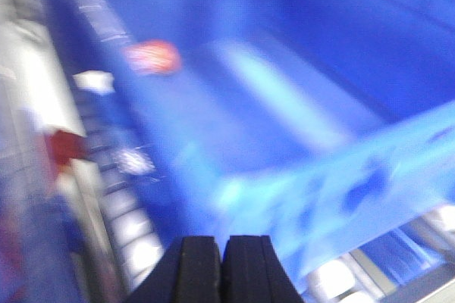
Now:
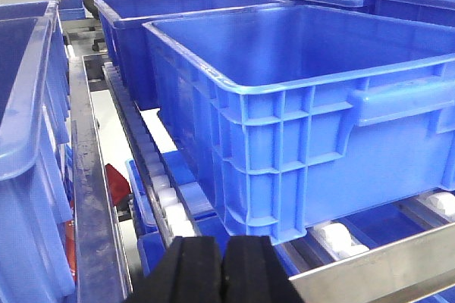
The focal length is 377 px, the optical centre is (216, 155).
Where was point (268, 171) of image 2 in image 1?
hidden
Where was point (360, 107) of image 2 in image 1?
[385, 185]
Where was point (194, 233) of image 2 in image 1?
hidden
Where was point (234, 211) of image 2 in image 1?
hidden
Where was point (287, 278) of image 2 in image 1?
on the gripper
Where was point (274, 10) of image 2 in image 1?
out of view
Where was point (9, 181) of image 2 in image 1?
out of view
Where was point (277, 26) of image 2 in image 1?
out of view
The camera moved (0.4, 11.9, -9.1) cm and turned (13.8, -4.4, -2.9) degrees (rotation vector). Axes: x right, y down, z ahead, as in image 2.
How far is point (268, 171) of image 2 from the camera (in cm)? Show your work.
Same point in image 1: hidden, so can't triangulate
Depth by eye ≈ 33.1 cm
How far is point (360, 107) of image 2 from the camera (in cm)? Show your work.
Same point in image 1: (385, 185)
Lens distortion: small
Without the rotation = (385, 185) rotated by (-13.8, 4.4, 2.9) degrees = (427, 294)
Parallax in y = 294 − 107 = 187 px
Pixels from centre = 294 − 155 = 139 px
Depth = (focal length × move down − pixels from centre × move ahead) / parallax = (377 × 11.9 − 139 × (-9.1)) / 187 = (4486.3 − (-1264.9)) / 187 = 5751.2 / 187 = 30.8 cm
